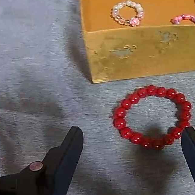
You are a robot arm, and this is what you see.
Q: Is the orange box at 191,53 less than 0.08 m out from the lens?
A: no
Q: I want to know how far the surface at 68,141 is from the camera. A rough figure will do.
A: 10 cm, roughly.
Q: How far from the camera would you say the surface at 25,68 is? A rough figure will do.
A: Somewhere near 20 cm.
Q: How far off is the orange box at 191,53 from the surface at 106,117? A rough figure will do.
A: Somewhere around 9 cm.
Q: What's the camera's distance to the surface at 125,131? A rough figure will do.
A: 14 cm or so.
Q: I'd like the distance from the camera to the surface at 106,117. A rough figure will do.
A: Estimated at 16 cm.
